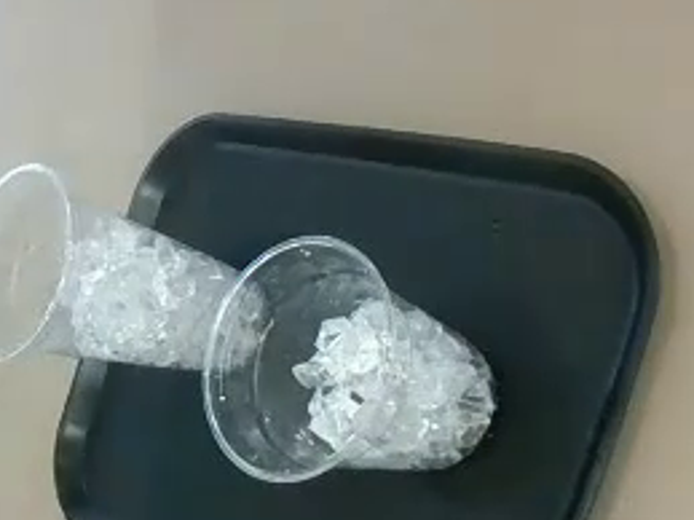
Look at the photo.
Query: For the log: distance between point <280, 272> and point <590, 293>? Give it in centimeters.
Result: ~13 centimeters
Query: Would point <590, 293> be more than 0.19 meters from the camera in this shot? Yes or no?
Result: yes
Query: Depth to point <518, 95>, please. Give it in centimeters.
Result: That's 45 centimeters.
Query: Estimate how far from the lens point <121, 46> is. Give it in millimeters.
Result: Estimated at 669 millimeters.
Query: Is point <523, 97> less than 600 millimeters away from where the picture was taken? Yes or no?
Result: yes
